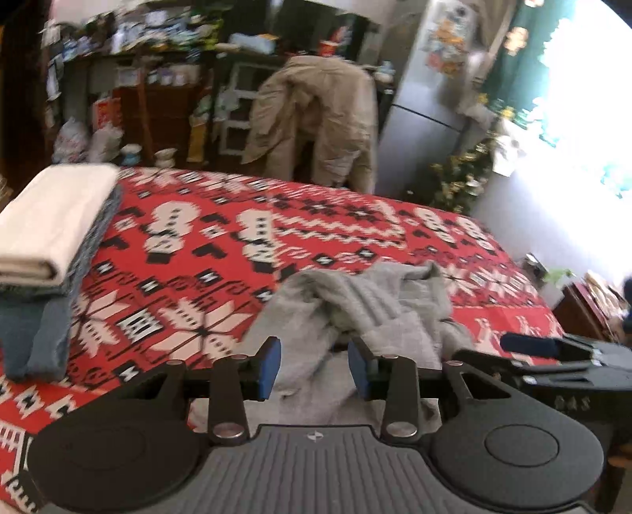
- Is the fridge at pixel [427, 103] more distant from the camera than 1000 mm? (Y/N)
- Y
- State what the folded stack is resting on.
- It is resting on a red cloth with black and white patterns.
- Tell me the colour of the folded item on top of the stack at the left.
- The folded item on top of the stack is cream.
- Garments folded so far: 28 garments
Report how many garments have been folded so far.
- So far, 28 garments have been folded.
- Please compare the crumpled grey knit garment at pixel [367, 305] and the beige coat at pixel [316, 123] and say which is nearer to the camera.
- The crumpled grey knit garment
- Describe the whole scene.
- A crumpled grey garment lies on a red patterned cloth in front of a black gripper, with a stack of folded fabric to the left. Behind it, a beige jacket hangs over something near cluttered shelves and a grey fridge. Bright light comes in from the right, where there are green curtains.
- Find the depth of the red patterned bedspread at pixel [221, 253]. Measure in mm. No need to be exact.
- 351 mm
